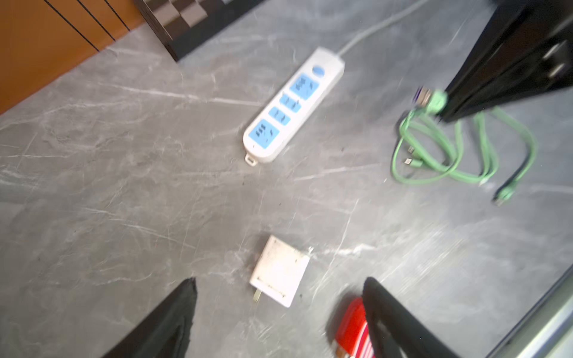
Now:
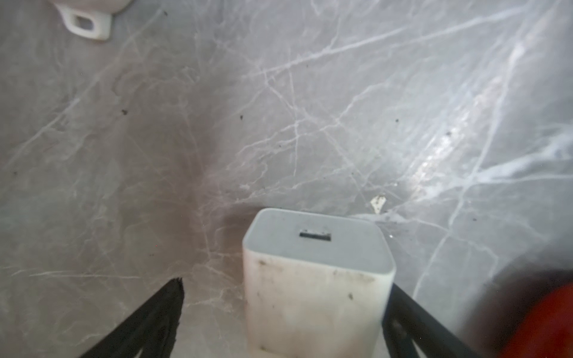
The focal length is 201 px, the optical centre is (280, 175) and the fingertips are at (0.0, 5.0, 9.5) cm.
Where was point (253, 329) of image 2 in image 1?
[259, 268]
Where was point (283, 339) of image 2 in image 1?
[268, 274]
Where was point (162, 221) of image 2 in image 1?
[229, 225]
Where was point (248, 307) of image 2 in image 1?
[262, 258]
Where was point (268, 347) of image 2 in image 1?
[260, 278]
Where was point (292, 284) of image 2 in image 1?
[281, 251]
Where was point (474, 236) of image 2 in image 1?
[335, 273]
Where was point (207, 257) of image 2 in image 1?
[238, 249]
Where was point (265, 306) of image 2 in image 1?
[268, 258]
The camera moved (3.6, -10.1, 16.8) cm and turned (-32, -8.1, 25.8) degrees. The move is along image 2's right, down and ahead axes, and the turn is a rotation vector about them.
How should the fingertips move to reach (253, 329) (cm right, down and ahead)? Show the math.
In image 1: (259, 268)
Lens distortion: small
Without the rotation = (259, 268) rotated by (32, 8.1, -25.8) degrees = (303, 147)
Disparity in y = 147 - 329 = -182 px
Pixels from centre = 147 - 175 = -28 px
Depth = (focal length · move down - pixels from centre · move ahead) / disparity = (201 · (-10.1) - (-28) · 16.8) / (-182) = (-2030.1 - (-470.4)) / (-182) = -1559.7 / (-182) = 8.6 cm
Right of the camera ≈ -1.2 cm
Down from the camera ≈ 6.2 cm
Offset = (right, down, depth) - fingertips = (-1.2, 6.2, 8.6) - (0.0, 5.0, 9.5) = (-1.2, 1.2, -0.9) cm
Between the fingers? yes
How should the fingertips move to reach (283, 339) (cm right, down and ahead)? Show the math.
In image 1: (268, 274)
Lens distortion: small
Without the rotation = (268, 274) rotated by (32, 8.1, -25.8) degrees = (313, 148)
Disparity in y = 148 - 339 = -191 px
Pixels from centre = 148 - 175 = -27 px
Depth = (focal length · move down - pixels from centre · move ahead) / disparity = (201 · (-10.1) - (-27) · 16.8) / (-191) = (-2030.1 - (-453.6)) / (-191) = -1576.5 / (-191) = 8.3 cm
Right of the camera ≈ 0.1 cm
Down from the camera ≈ 6.3 cm
Offset = (right, down, depth) - fingertips = (0.1, 6.3, 8.3) - (0.0, 5.0, 9.5) = (0.1, 1.3, -1.2) cm
Between the fingers? yes
